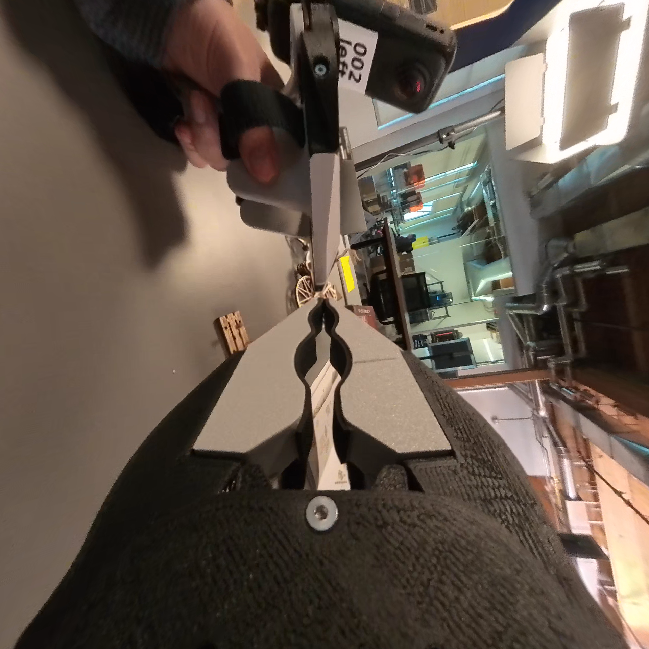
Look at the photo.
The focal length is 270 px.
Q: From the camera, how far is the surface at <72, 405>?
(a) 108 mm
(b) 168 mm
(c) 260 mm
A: a
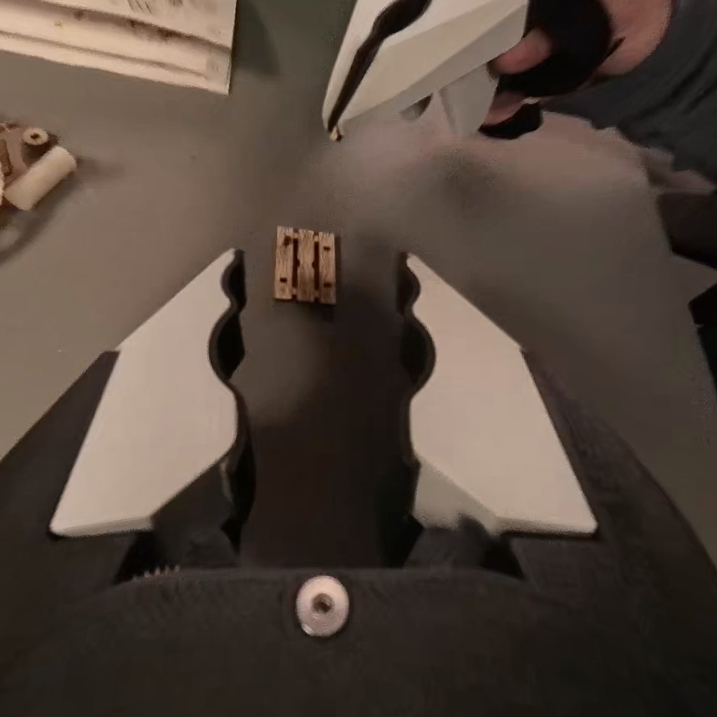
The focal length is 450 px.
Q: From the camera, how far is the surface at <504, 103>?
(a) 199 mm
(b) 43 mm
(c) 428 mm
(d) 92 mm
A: a
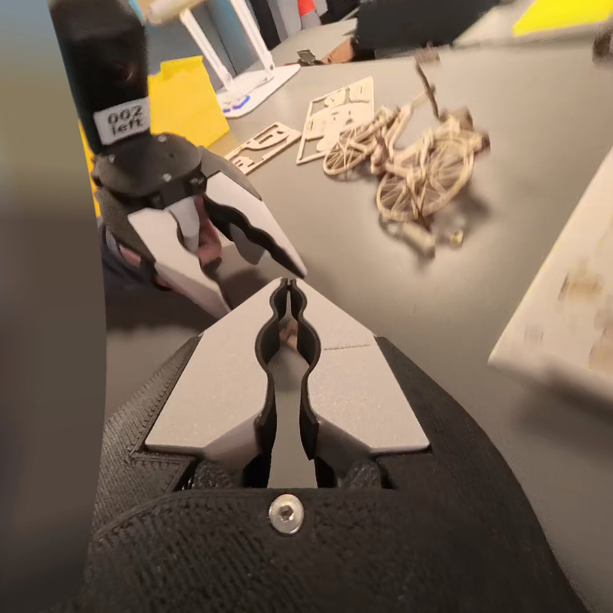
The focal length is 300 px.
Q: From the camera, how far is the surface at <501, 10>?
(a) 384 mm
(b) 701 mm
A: a
